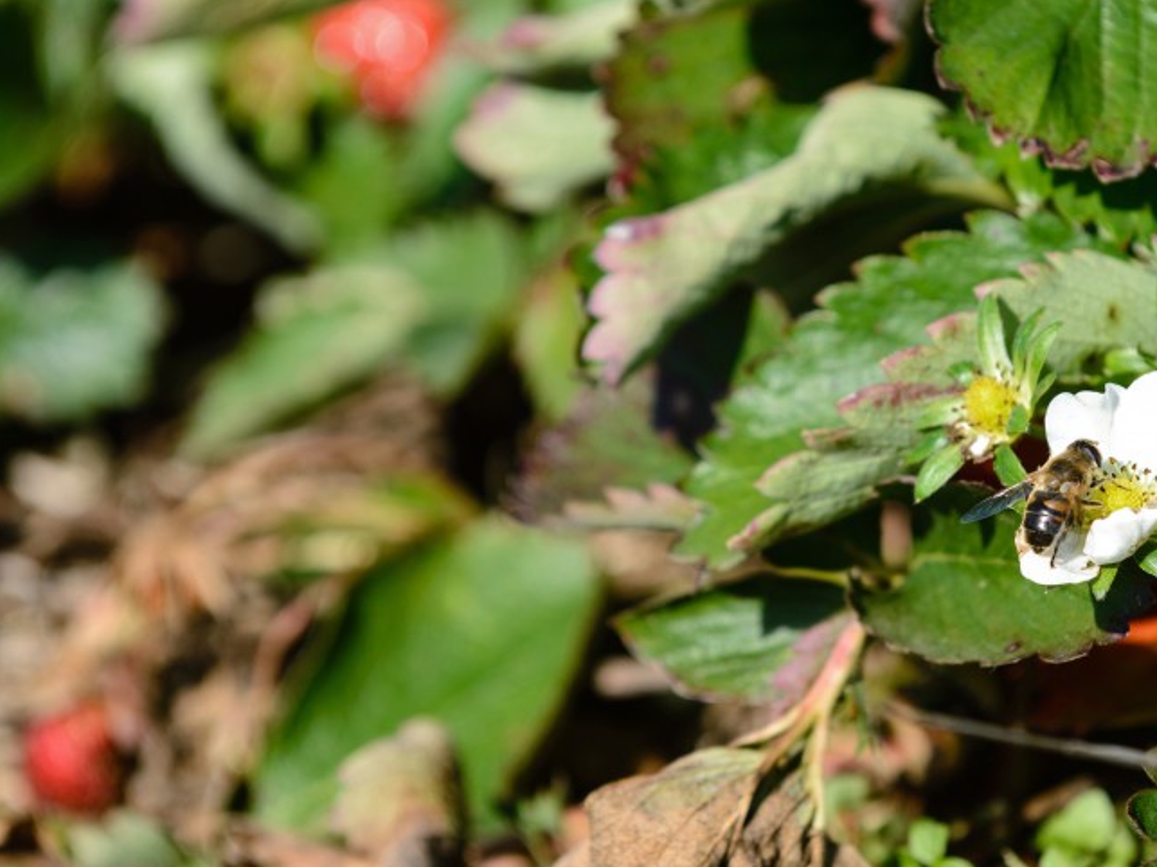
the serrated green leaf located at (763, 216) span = 0.056 m
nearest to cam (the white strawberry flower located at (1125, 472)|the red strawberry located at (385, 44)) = The white strawberry flower
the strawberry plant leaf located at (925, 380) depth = 0.293 m
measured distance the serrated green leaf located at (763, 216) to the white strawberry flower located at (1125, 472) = 0.067 m
